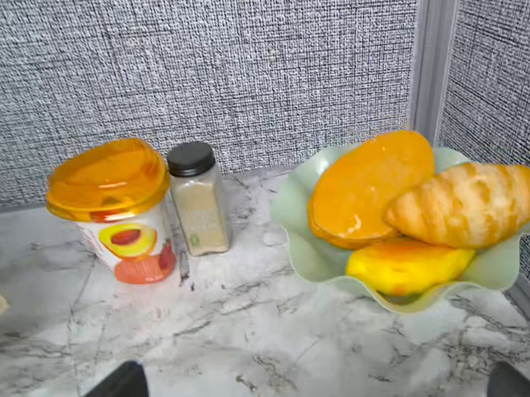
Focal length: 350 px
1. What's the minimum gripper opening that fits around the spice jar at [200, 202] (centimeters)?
4.5
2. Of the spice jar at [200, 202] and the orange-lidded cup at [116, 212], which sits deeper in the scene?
spice jar
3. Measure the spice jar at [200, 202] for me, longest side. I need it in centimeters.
11.1
